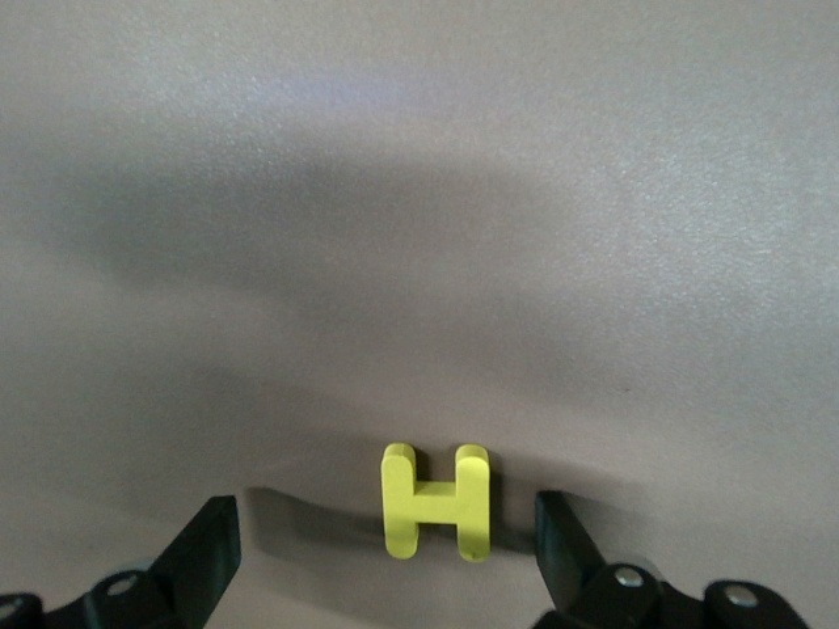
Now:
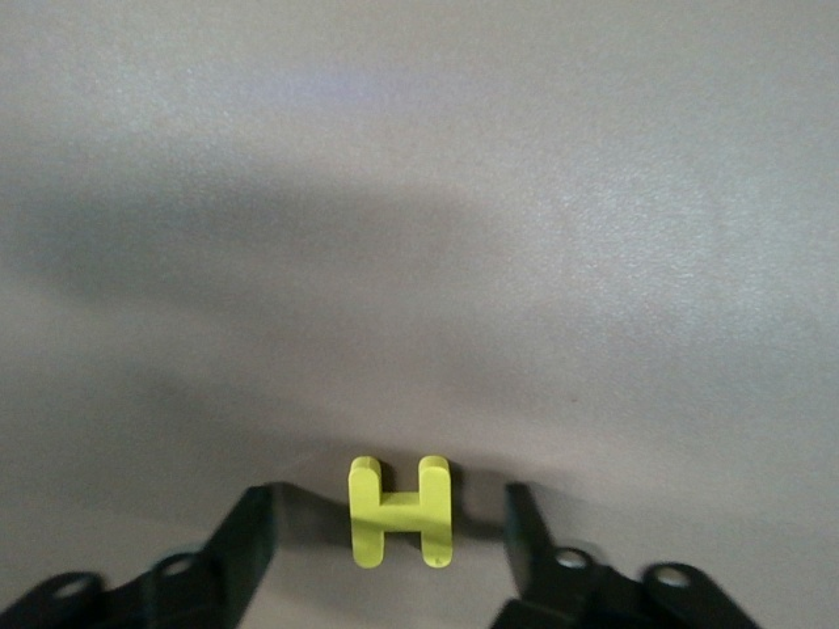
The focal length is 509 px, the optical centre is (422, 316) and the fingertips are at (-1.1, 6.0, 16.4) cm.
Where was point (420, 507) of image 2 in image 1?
[456, 499]
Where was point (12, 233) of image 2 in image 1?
[46, 209]
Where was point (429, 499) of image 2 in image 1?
[466, 491]
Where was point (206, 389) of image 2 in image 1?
[236, 369]
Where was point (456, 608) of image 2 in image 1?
[494, 605]
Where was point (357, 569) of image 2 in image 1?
[387, 561]
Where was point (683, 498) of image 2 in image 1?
[751, 504]
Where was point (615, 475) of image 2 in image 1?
[673, 474]
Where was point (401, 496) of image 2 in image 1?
[437, 486]
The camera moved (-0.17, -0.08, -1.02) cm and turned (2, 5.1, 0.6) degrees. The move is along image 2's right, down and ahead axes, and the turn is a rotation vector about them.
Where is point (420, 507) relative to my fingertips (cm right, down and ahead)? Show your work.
In image 1: (456, 499)
Lens distortion: small
Corrected for the turn = (456, 499) rotated by (-2, -5.1, -0.6) degrees = (413, 519)
Disparity in y = 519 - 507 = 12 px
Pixels from centre = 519 - 316 = 203 px
Depth = (focal length * move down - pixels from centre * move ahead) / disparity = (509 * (-0.08) - 203 * (-1.02)) / 12 = (-40.72 - (-207.06)) / 12 = 166.34 / 12 = 13.9 cm
Right of the camera = (x - centre x) * depth / focal length = (420 - 422) * 13.9 / 509 = -0.1 cm
Down from the camera = (y - centre y) * depth / focal length = (507 - 316) * 13.9 / 509 = 5.2 cm
From the fingertips = (right, down, depth) - fingertips = (-0.1, 5.2, 13.9) - (-1.1, 6.0, 16.4) = (1.0, -0.8, -2.5) cm
Would the fingertips close on that exact spot? maybe
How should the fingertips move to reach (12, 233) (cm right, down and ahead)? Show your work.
In image 1: (46, 209)
Lens distortion: small
Corrected for the turn = (46, 209) rotated by (-2, -5.1, -0.6) degrees = (-27, 225)
Disparity in x = -27 - 12 = -39 px
Pixels from centre = -27 - 422 = -449 px
Depth = (focal length * move right - pixels from centre * move ahead) / disparity = (509 * (-0.17) - (-449) * (-1.02)) / (-39) = (-86.53 - 457.98) / (-39) = -544.51 / (-39) = 14.0 cm
Right of the camera = (x - centre x) * depth / focal length = (12 - 422) * 14.0 / 509 = -11.3 cm
Down from the camera = (y - centre y) * depth / focal length = (233 - 316) * 14.0 / 509 = -2.3 cm
From the fingertips = (right, down, depth) - fingertips = (-11.3, -2.3, 14.0) - (-1.1, 6.0, 16.4) = (-10.2, -8.3, -2.4) cm
Would the fingertips close on that exact spot? no
